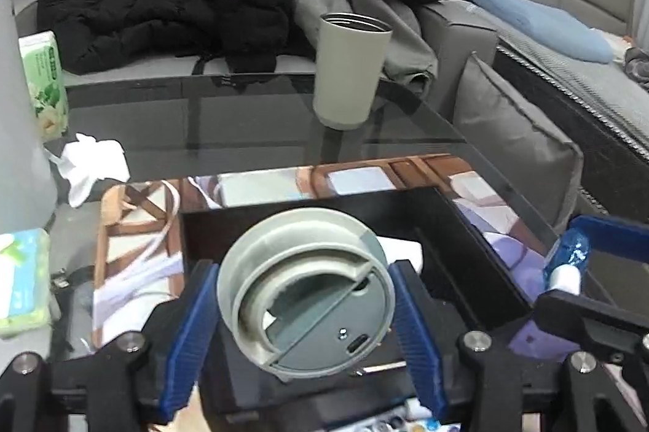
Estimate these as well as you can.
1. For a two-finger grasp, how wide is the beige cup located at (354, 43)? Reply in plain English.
The beige cup located at (354, 43) is roughly 7.4 cm across.
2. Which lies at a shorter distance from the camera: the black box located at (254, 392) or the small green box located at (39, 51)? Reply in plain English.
Comparing how far the black box located at (254, 392) and the small green box located at (39, 51) are from the camera, the nearer is the black box.
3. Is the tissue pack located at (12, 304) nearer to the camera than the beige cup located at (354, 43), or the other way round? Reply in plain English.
Of the two, the beige cup located at (354, 43) and the tissue pack located at (12, 304), the one nearest the camera is the tissue pack.
